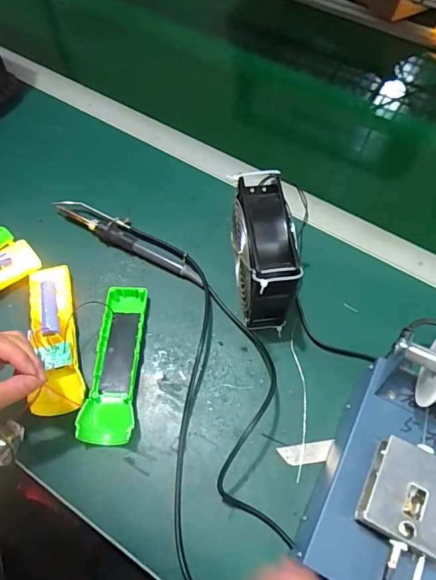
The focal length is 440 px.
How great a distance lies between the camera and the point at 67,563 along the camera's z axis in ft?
1.492

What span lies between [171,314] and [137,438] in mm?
135

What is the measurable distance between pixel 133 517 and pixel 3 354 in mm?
187

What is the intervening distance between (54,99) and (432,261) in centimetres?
55.8

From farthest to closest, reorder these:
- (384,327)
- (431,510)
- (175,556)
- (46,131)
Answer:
1. (46,131)
2. (384,327)
3. (175,556)
4. (431,510)

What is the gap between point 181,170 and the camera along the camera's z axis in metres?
0.577

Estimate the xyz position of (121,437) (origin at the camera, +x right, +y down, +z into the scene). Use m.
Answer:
(-0.091, 0.140, 0.416)

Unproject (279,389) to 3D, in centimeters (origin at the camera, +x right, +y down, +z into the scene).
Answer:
(6.3, 10.2, 44.8)

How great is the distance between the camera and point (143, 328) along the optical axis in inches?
18.63

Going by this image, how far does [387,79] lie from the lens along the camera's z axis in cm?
73.6

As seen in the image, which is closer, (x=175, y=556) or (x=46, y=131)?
(x=175, y=556)

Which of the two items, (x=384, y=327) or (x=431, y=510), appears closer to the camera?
(x=431, y=510)

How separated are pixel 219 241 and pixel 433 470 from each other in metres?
0.319

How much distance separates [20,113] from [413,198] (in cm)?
73.5

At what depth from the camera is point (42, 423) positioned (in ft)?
1.396

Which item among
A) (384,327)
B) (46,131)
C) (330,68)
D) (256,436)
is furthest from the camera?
(330,68)

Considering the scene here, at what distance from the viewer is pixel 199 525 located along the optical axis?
0.387m

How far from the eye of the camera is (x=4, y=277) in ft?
1.583

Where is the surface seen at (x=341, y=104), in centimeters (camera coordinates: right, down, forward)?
(22.3, -33.6, 79.6)

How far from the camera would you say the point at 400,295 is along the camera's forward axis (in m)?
0.498

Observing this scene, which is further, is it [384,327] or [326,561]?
[384,327]

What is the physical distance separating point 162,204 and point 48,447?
302mm

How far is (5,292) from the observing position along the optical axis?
19.08 inches
